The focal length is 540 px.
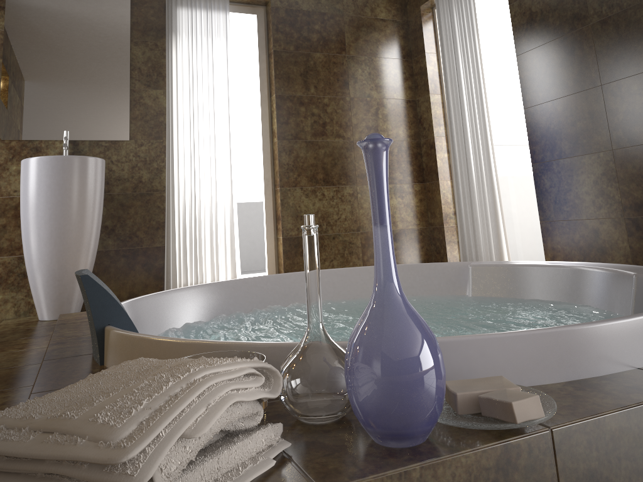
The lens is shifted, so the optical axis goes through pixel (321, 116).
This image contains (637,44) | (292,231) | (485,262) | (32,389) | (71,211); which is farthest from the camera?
(292,231)

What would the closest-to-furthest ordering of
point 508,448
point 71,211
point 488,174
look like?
point 508,448 → point 71,211 → point 488,174

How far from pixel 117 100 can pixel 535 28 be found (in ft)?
9.11

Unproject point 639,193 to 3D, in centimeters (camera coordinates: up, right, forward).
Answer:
(-39, 161, 275)

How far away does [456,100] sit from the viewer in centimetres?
405

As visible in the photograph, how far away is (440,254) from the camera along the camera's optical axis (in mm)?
4284

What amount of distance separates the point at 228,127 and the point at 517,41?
6.77ft

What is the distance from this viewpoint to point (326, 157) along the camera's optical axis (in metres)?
4.20

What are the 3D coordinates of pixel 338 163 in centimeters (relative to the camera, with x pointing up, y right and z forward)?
(-37, 13, 423)

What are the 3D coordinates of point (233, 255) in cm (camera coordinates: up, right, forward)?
(-95, -60, 371)

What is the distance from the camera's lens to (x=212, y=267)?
12.0ft

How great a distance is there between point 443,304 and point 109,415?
1808mm

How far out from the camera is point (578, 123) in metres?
3.11

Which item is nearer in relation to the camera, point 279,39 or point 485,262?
point 485,262

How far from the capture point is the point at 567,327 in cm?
94

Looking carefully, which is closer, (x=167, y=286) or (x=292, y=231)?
(x=167, y=286)

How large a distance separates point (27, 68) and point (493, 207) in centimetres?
319

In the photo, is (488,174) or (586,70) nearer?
(586,70)

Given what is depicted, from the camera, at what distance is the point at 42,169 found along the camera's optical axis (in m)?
3.04

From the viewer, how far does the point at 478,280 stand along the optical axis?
2.33 meters

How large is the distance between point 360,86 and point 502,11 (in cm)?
135

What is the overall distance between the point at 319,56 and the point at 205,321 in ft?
8.63

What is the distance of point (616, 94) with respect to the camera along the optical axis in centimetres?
289
